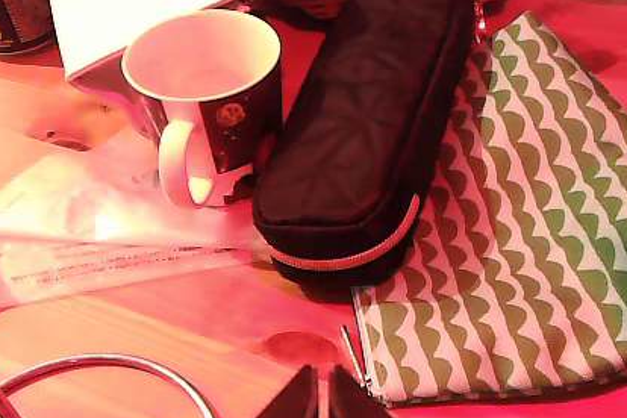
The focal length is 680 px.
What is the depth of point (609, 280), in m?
0.295
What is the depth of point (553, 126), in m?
0.355
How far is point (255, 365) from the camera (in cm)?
31.9
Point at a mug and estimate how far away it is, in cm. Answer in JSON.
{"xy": [202, 71], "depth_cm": 38.2}
